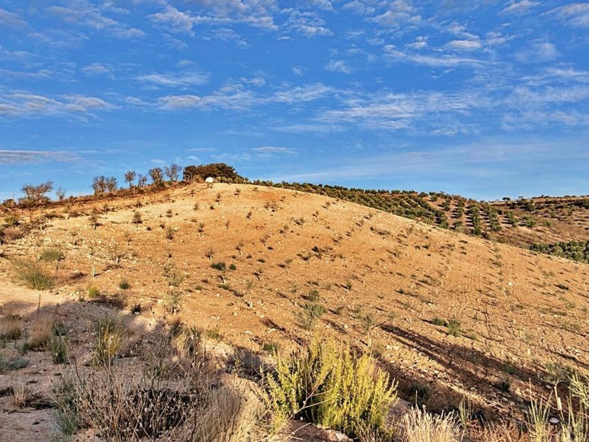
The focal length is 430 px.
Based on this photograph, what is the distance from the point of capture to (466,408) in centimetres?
817

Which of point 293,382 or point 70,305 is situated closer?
point 293,382

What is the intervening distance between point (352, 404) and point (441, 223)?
39.5 metres

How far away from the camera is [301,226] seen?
28243 millimetres

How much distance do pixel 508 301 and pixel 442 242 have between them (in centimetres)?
979

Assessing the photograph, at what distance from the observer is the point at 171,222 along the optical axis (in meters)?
25.6

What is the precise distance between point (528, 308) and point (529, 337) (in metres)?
5.84

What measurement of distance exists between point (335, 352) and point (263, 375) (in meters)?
1.30

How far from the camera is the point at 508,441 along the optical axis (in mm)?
5606

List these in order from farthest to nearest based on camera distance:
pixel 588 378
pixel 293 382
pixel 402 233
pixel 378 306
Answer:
pixel 402 233 > pixel 378 306 > pixel 588 378 > pixel 293 382

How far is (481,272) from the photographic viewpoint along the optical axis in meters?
25.5

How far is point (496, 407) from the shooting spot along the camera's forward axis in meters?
8.53

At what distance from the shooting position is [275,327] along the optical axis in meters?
12.3

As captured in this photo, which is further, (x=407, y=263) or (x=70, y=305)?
(x=407, y=263)

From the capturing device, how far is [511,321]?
54.6ft

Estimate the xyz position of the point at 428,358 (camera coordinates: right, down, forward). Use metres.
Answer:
(3.30, 3.39, 11.02)

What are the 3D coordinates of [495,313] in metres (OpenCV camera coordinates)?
(8.09, 3.70, 17.89)

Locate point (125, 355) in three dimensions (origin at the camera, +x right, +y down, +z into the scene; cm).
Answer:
(-335, 264, 867)

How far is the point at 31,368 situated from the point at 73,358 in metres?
0.71

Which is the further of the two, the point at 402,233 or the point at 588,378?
the point at 402,233

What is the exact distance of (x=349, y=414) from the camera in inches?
255

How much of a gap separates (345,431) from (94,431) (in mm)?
3359

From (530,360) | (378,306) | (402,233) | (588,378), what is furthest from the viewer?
(402,233)
